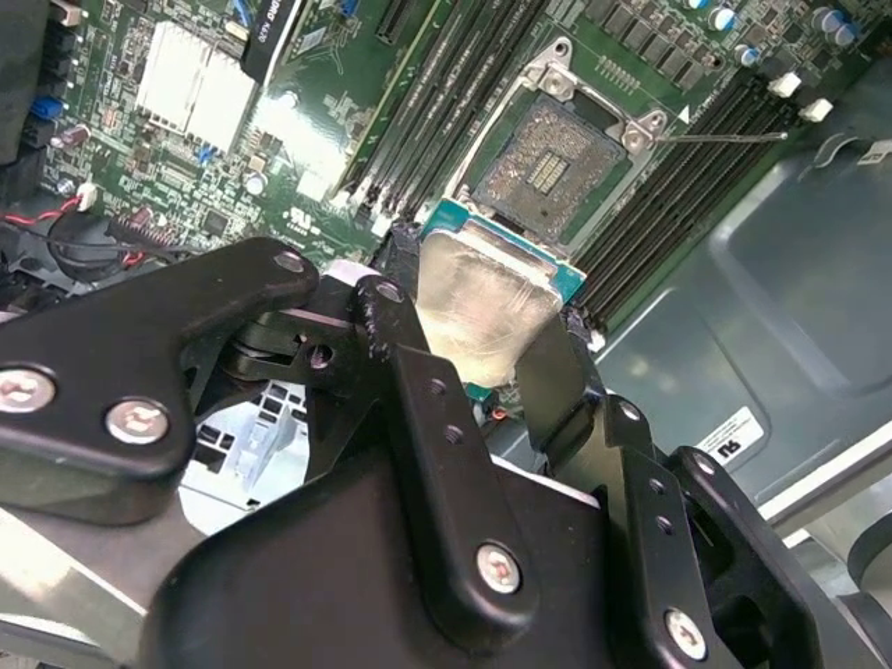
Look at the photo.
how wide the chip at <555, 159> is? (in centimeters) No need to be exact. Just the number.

5

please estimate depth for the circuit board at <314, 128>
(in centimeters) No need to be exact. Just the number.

26

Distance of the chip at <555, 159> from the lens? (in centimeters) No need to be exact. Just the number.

26

